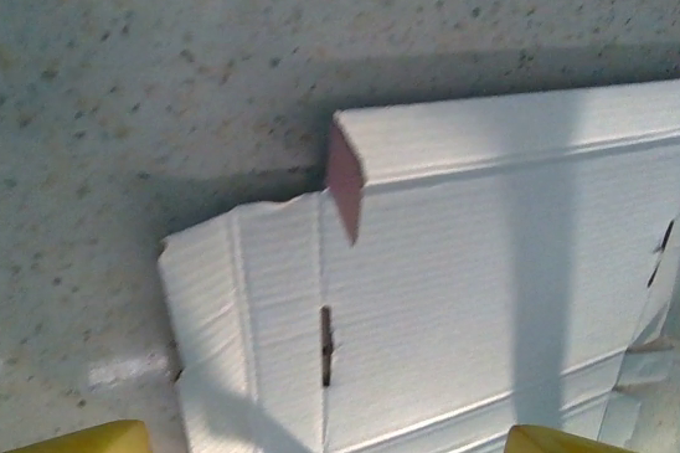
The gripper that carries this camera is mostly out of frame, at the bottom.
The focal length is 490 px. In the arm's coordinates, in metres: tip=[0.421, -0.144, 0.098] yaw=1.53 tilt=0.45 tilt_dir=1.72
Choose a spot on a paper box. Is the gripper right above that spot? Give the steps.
Paper box: pixel (370, 324)
Spot straight below the gripper: (220, 286)
Offset right in the picture ≈ 0.060 m
Offset up in the picture ≈ -0.030 m
Picture right, in the arm's axes = (cos(yaw), sin(yaw)) = (cos(1.53), sin(1.53)) = (0.041, 0.999)
Picture up, in the arm's axes = (-sin(yaw), cos(yaw)) = (-0.999, 0.041)
Move = offset right × picture right + offset up × picture up = 0.060 × (0.041, 0.999) + (-0.030) × (-0.999, 0.041) = (0.032, 0.059) m
Target = tip + move = (0.421, -0.144) + (0.032, 0.059) = (0.453, -0.085) m
Length of the move = √(0.032² + 0.059²) = 0.067 m
Lined up (within 0.02 m)? 0.067 ≥ 0.02, so no
